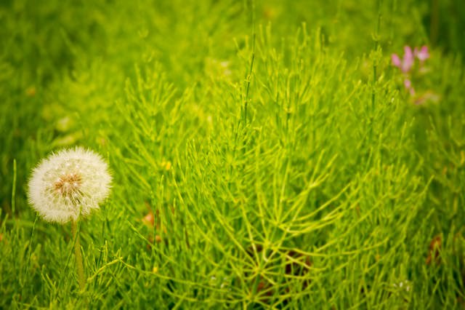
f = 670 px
Verify: width of the white dandelion puff located at <69, 185> > 1 inch? Write 1 for yes and 0 for no. 1
I need the actual distance from the dandelion stem located at <78, 256> to the white dandelion puff located at <69, 185>, not the on-screen one. roughly 1.5 inches
